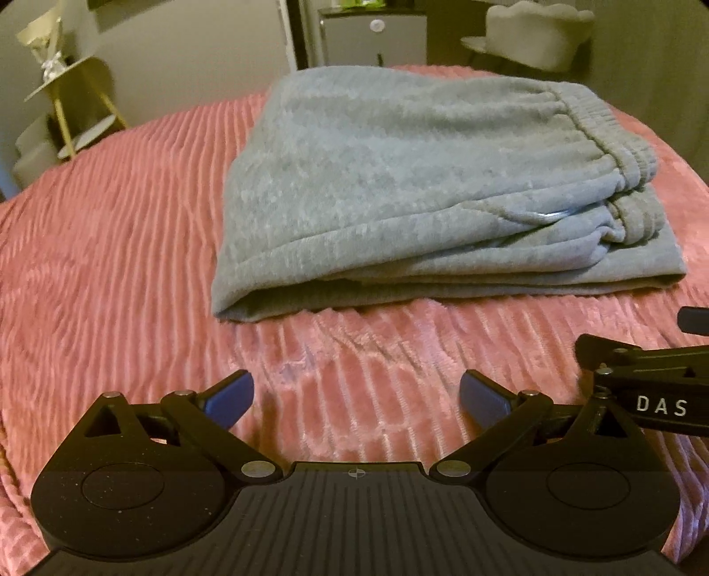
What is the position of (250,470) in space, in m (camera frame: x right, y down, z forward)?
(-0.023, 0.037, 0.061)

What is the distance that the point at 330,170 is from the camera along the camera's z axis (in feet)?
0.624

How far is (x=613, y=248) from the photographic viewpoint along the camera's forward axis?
7.76 inches

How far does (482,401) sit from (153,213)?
323 mm

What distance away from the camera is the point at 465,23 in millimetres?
1002

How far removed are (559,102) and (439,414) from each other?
0.275 m

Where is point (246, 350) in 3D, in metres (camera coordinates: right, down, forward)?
(-0.067, 0.033, 0.189)

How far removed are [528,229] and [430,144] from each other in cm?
10.4

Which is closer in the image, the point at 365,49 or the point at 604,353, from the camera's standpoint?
the point at 604,353

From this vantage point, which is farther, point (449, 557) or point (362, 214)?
point (362, 214)

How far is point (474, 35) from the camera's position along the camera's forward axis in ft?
3.443

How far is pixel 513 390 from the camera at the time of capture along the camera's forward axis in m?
0.168

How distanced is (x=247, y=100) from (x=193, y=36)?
1316 millimetres

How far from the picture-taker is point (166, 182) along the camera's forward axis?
302mm

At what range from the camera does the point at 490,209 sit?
0.157 m

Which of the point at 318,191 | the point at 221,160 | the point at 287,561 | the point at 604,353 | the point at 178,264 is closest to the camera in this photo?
the point at 287,561

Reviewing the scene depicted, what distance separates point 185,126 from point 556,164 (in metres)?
0.444

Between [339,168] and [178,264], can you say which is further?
[178,264]

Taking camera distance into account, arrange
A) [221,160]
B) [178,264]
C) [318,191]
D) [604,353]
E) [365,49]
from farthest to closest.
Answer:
[365,49], [221,160], [178,264], [318,191], [604,353]

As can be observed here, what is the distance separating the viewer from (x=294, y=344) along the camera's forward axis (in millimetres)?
189

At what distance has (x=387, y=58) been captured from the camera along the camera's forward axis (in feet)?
3.633

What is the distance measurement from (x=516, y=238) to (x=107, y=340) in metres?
0.290

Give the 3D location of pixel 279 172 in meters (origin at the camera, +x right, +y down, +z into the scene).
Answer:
(-0.051, -0.078, 0.198)
